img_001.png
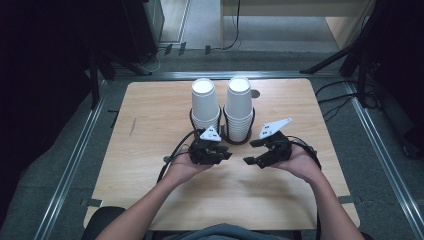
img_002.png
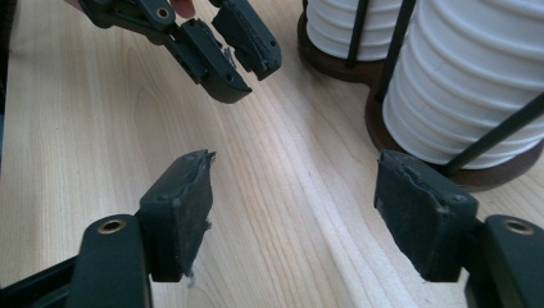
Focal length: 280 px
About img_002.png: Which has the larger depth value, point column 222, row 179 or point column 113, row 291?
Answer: point column 222, row 179
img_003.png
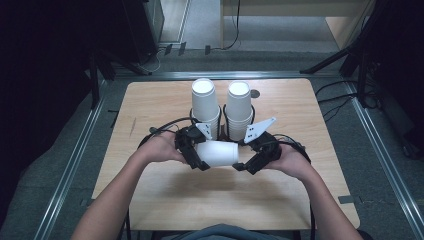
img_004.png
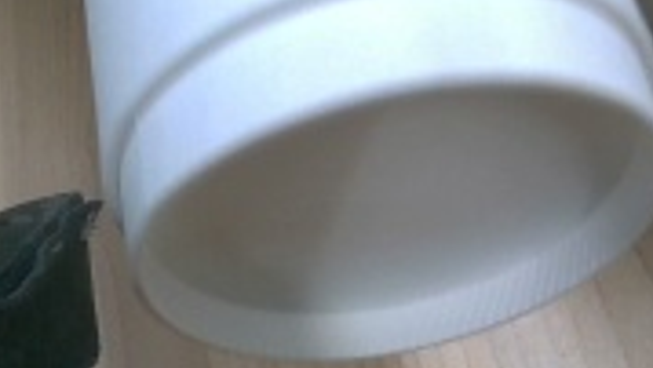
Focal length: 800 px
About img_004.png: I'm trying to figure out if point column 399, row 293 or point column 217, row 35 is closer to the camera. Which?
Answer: point column 217, row 35
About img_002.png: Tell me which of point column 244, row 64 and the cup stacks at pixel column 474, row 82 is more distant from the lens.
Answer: point column 244, row 64
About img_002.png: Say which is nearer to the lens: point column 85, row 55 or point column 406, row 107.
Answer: point column 406, row 107
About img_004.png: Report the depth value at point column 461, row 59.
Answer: roughly 3 inches
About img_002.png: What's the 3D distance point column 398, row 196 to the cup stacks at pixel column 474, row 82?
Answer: roughly 3 inches
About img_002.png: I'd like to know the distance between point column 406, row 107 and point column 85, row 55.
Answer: roughly 12 inches
